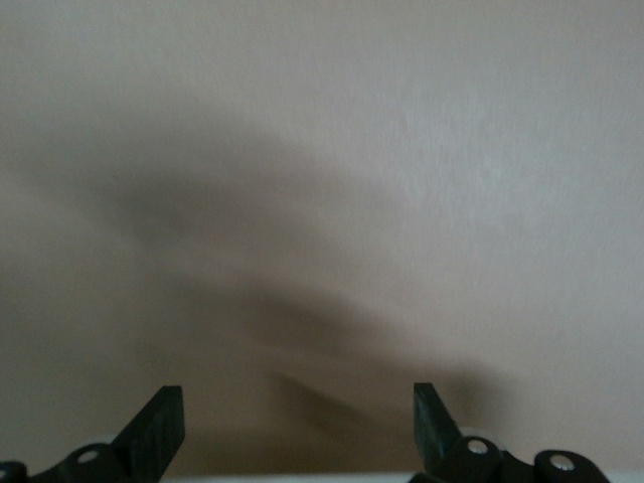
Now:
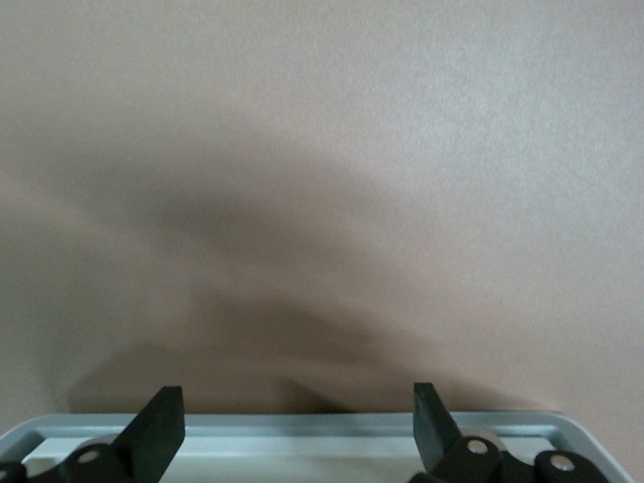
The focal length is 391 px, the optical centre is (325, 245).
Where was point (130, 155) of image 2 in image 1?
hidden
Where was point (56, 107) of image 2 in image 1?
[100, 374]
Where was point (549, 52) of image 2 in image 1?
[510, 349]
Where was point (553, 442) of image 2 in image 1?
out of view
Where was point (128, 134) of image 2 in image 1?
hidden
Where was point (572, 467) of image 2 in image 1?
on the gripper
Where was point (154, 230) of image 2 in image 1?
[183, 467]
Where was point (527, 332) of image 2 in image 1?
out of view
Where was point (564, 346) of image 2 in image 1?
out of view
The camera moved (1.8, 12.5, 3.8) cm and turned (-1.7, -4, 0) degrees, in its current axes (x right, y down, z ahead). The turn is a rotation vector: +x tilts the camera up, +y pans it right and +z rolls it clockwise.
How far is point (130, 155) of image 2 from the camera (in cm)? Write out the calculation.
Match in image 1: hidden, so can't triangulate
Depth by eye ≈ 17.9 cm
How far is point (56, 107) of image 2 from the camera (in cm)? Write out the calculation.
Match in image 1: (100, 374)
Lens distortion: small
Corrected for the turn = (100, 374) rotated by (1.7, 4, 0) degrees = (137, 357)
Shift in y = 357 - 107 = 250 px
Pixels from centre = 357 - 245 = 112 px
Depth = (focal length * move down - pixels from centre * move ahead) / shift = (391 * 12.5 - 112 * 3.8) / 250 = (4887.5 - 425.6) / 250 = 4461.9 / 250 = 17.8 cm
